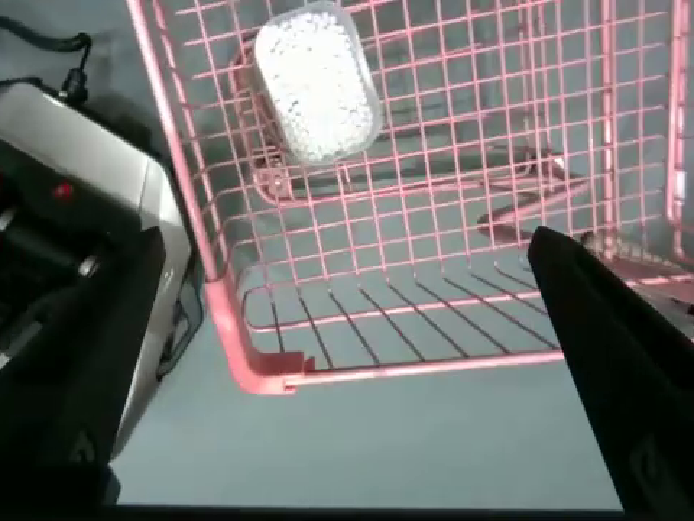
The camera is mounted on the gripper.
How far is the surface at (119, 226) from where the picture was taken? Use a full sentence. The image puts the surface at (119, 226) at a depth of 74.9 centimetres.
How far away from the viewer does the surface at (156, 485) sit? Tell me briefly. The depth of the surface at (156, 485) is 110.7 centimetres.
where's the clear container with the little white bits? it's inside the pink wire basket.
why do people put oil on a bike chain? it cuts down friction and helps stop the chain from rusting.
If you measured from the camera, how much farther would the surface at (158, 172) be than the white-topped tub @ (313, 84)? Use a full sentence. Along the optical axis, the surface at (158, 172) lies beyond the white-topped tub @ (313, 84) by 44.5 centimetres.
Which of these is closer to the viewer: the surface at (428, 418) or the surface at (18, 51)? Use a full sentence. Checking the surface at (428, 418) against the surface at (18, 51), the one with less depth is the surface at (18, 51).
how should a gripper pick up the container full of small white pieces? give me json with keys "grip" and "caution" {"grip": "hold it gently by opposite sides", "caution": "keep it level so the pieces don't spill"}
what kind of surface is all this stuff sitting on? a plain grey surface
